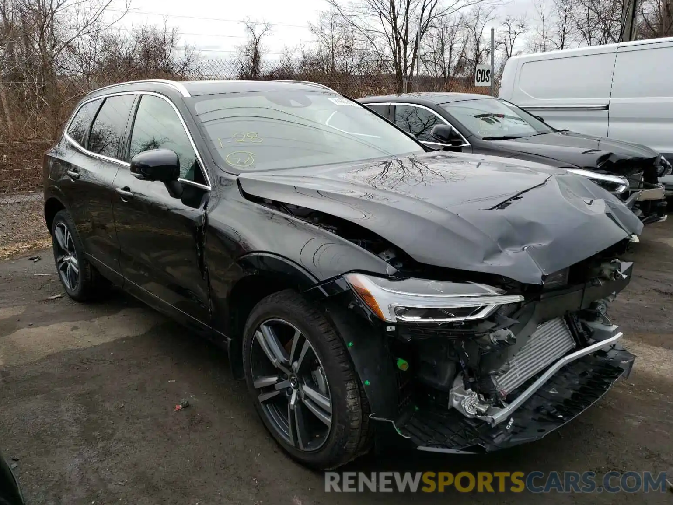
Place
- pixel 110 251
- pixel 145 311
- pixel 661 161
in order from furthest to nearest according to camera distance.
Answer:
pixel 661 161 > pixel 145 311 > pixel 110 251

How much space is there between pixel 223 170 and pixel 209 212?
24 cm

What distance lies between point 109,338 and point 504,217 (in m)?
3.14

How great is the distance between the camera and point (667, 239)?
6185 mm

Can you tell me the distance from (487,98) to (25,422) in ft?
20.1

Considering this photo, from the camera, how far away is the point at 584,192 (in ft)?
8.97

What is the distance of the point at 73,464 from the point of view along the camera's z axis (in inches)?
105

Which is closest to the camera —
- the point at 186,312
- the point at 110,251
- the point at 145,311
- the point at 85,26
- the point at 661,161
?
the point at 186,312

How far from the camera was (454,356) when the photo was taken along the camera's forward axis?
80.7 inches

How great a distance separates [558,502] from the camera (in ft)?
7.58

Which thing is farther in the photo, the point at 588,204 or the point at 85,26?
the point at 85,26

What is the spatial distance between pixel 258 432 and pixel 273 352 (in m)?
0.61

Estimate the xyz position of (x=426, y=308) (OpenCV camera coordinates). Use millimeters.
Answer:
(320, 201, 1966)

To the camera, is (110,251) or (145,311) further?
(145,311)

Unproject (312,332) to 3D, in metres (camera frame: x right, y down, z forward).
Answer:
(-0.10, 0.33, 2.24)

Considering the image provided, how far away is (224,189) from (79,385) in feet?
5.55

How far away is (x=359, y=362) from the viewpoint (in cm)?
211

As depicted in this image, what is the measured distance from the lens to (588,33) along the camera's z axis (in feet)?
85.6

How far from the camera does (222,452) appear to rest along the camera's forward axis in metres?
2.73

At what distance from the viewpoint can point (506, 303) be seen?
1983 mm

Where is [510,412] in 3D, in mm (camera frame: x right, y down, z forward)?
(673, 615, 2125)

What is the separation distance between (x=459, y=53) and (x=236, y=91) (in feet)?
67.0

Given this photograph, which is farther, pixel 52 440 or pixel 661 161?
pixel 661 161
